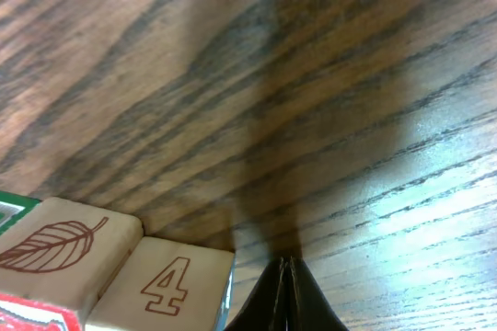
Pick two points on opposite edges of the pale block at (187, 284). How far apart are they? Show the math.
Physical size ≈ 2.9 cm
Endpoints: (111, 284), (229, 284)
Size in the image = 229 - 111 = 118 px
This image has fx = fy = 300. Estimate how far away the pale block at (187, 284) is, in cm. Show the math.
Distance = focal length * physical size / size in the image = 300 * 2.9 / 118 = 7.4 cm
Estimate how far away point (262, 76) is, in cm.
6.5
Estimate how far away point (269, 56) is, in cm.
6.3
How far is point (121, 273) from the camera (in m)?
0.076
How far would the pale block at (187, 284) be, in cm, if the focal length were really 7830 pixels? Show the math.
Distance = focal length * physical size / size in the image = 7830 * 2.9 / 118 = 192.4 cm
